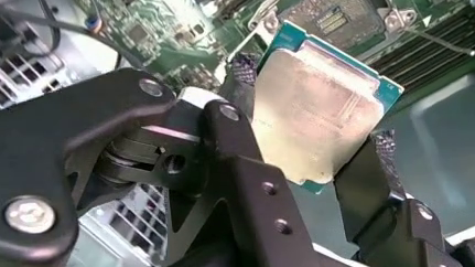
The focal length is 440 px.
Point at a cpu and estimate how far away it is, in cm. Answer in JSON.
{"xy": [322, 117], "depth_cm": 14.3}
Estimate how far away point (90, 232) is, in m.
0.319
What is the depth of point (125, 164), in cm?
9.9
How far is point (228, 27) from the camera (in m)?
0.315
